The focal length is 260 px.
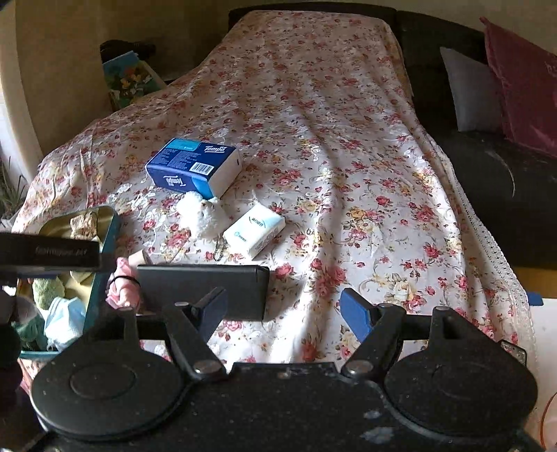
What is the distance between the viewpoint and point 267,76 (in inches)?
28.65

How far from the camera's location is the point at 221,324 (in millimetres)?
273

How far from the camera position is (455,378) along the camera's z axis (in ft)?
0.148

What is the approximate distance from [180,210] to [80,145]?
350 mm

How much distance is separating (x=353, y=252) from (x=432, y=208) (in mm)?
186

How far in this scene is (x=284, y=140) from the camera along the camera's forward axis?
1.748 feet

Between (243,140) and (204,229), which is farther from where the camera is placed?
(243,140)

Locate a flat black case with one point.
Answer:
(205, 290)

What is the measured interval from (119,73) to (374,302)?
1.043 metres

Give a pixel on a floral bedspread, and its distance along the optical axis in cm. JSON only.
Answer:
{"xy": [331, 146], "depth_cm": 51.2}

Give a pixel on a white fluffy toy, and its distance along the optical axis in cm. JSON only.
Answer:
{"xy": [202, 214], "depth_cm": 34.4}

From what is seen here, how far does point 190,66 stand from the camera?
3.359 feet

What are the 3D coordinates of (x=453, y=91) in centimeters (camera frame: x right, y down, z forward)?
(61.4, -50.2, 70.7)

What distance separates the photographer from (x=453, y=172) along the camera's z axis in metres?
0.513

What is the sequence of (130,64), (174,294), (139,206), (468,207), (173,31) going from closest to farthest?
(174,294)
(139,206)
(468,207)
(130,64)
(173,31)

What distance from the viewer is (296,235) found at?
1.139ft

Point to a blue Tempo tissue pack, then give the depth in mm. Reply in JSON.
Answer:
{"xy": [195, 167], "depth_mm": 380}

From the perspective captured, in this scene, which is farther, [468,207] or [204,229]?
[468,207]

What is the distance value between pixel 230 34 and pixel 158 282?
3.284 ft

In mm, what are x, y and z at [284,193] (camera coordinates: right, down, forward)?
(-1, -57, 410)

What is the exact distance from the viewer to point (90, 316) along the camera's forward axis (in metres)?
0.238
